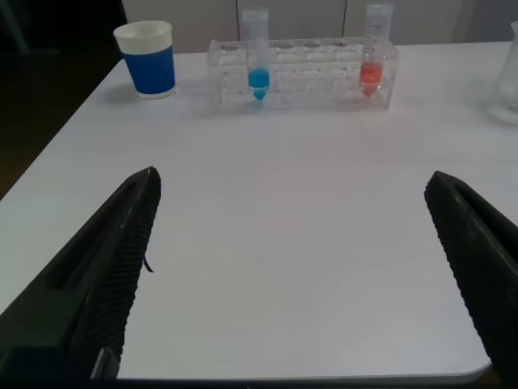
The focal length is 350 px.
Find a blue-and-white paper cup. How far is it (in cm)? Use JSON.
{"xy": [142, 37], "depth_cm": 44.8}
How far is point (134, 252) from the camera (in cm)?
8.8
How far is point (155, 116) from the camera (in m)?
0.476
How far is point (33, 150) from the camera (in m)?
1.857
